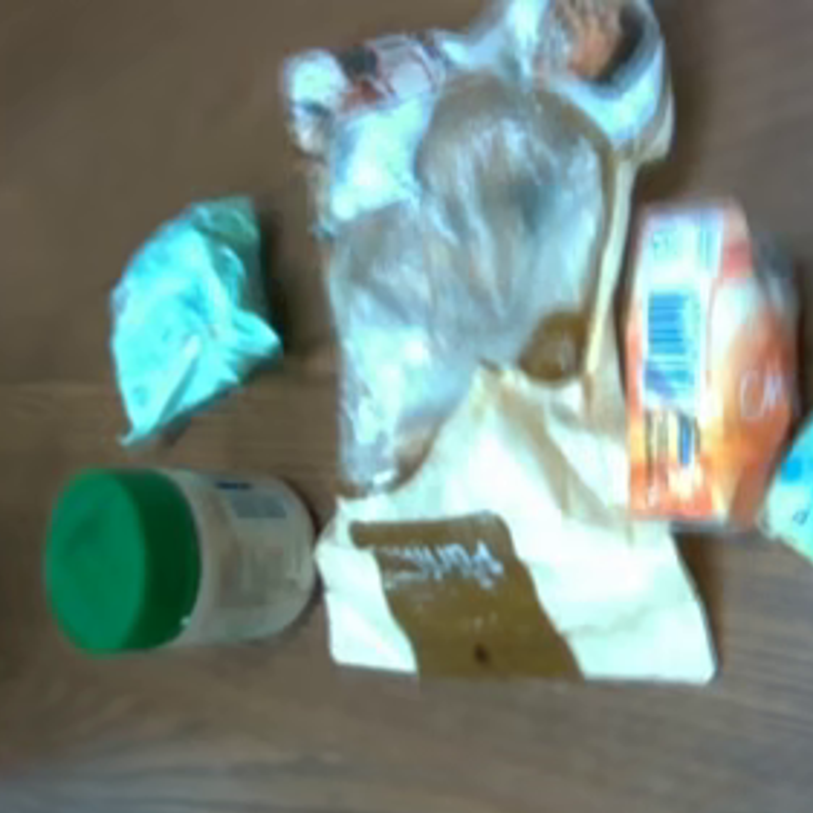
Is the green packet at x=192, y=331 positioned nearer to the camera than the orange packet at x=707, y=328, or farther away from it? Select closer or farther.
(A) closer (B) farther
(B) farther
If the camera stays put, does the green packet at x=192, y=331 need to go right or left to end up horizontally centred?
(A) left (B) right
(B) right
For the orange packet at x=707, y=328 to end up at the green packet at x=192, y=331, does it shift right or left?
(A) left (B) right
(A) left
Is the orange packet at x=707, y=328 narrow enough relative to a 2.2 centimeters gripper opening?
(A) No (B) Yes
(A) No
